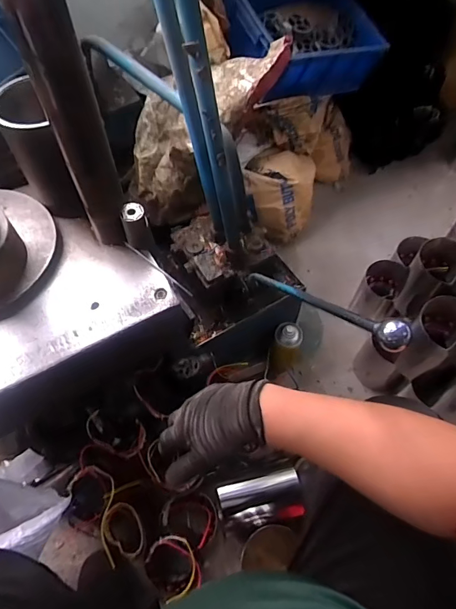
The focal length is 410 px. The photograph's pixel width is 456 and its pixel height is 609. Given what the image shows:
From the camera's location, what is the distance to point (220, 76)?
0.81 meters

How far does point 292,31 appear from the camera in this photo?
40.42 inches

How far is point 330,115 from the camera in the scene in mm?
1316

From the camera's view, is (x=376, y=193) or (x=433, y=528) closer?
(x=433, y=528)

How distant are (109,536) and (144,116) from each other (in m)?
0.83

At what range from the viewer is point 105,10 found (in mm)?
994

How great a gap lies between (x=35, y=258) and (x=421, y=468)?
2.004 ft

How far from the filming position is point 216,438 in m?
0.45

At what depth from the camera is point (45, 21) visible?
0.42 meters

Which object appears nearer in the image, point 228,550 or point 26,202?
point 26,202

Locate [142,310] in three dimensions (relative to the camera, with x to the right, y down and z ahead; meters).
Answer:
(-0.133, 0.009, 0.639)

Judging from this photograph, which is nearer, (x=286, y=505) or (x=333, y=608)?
(x=333, y=608)

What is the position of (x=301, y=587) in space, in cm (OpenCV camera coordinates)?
(7.5, 28.9, 41.9)

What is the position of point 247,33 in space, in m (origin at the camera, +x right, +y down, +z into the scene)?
(0.047, -0.671, 1.013)

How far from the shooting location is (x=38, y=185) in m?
0.69

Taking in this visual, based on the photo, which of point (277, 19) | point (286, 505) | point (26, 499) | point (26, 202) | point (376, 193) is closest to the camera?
point (26, 499)

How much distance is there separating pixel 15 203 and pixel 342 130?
105.0cm

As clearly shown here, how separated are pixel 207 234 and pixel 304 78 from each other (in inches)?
23.06

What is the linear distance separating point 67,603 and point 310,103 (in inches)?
48.16

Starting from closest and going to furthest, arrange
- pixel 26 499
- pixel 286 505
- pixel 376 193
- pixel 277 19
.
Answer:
pixel 26 499
pixel 286 505
pixel 277 19
pixel 376 193

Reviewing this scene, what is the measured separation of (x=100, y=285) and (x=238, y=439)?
35.2 cm

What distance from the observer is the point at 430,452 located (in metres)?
0.39

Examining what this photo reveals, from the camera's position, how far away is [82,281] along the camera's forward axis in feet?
2.17
